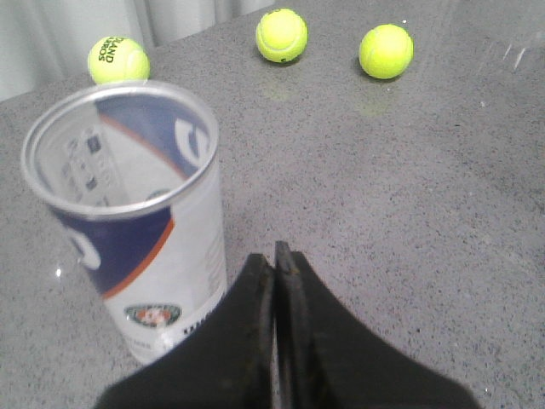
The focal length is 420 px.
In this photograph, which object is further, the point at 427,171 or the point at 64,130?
the point at 427,171

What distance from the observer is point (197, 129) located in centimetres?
19.6

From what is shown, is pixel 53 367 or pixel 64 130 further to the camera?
pixel 53 367

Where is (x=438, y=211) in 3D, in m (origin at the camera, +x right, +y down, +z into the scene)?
(0.164, 0.026, 0.416)

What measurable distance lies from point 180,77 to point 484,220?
1.326 ft

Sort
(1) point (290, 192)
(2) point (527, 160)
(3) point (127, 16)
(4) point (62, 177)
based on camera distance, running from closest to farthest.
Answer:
(4) point (62, 177) → (1) point (290, 192) → (2) point (527, 160) → (3) point (127, 16)

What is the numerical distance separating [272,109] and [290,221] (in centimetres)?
17.3

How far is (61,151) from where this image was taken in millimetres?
191

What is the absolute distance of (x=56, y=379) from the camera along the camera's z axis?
1.010 ft

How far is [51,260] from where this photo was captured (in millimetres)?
375

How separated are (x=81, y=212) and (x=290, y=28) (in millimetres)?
448

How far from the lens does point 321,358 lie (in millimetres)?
68

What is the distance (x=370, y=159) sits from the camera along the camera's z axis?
1.516 feet

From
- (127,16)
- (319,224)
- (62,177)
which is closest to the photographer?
(62,177)

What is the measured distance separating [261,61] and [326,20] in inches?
6.20

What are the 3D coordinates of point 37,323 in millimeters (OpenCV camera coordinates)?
(-188, 110, 336)

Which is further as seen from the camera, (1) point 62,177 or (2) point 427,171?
(2) point 427,171

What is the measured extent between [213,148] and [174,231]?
3.8 centimetres

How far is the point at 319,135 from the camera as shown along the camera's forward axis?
0.487m

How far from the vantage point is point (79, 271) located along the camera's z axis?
367 millimetres

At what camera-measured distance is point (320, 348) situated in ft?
0.231

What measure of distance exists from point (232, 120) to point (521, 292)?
1.128 feet

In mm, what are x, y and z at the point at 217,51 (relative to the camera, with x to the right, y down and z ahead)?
(-80, -192, 601)
